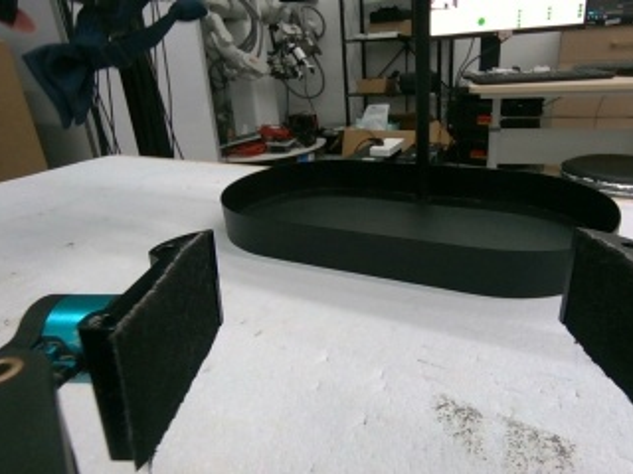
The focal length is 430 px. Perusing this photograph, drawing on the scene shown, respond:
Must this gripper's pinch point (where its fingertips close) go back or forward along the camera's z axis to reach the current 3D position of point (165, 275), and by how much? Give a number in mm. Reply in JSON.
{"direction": "back", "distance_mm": 31}

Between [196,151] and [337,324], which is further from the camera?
[196,151]

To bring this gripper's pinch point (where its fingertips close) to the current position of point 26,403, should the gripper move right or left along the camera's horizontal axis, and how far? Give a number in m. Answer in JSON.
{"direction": "left", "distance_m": 0.052}

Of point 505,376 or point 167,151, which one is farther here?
point 167,151

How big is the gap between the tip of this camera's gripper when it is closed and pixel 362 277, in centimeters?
16.0

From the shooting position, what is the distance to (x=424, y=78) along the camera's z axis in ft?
1.10

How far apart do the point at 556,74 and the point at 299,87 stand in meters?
2.25

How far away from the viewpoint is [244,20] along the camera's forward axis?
106.93 inches

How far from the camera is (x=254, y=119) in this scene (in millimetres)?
2892

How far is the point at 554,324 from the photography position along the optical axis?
0.682 feet

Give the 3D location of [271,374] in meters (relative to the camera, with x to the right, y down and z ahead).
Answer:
(-0.020, 0.062, 0.197)

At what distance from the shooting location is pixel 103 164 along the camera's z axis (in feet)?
2.08

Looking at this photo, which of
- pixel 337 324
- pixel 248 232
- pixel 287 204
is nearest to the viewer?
pixel 337 324

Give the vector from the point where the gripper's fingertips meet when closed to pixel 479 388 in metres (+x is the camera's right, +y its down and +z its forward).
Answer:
(0.052, 0.057, 0.064)

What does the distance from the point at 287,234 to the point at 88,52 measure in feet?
0.60

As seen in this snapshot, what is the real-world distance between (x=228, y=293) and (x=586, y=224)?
0.849 ft

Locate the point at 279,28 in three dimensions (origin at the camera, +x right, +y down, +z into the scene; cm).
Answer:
(-23.6, -137.0, 283.2)

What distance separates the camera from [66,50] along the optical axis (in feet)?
0.95

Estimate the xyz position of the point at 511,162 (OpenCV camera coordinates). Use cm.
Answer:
(81.7, -31.1, 174.7)

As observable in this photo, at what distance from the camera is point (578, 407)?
16.1 centimetres

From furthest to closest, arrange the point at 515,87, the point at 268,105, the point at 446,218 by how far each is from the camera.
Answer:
1. the point at 268,105
2. the point at 515,87
3. the point at 446,218

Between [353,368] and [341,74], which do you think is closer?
[353,368]

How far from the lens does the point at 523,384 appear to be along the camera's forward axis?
0.17 meters

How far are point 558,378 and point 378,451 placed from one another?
0.281ft

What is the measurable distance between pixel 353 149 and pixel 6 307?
235.8 centimetres

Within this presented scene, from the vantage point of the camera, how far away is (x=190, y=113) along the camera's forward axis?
2.31 metres

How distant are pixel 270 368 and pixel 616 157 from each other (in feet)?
4.67
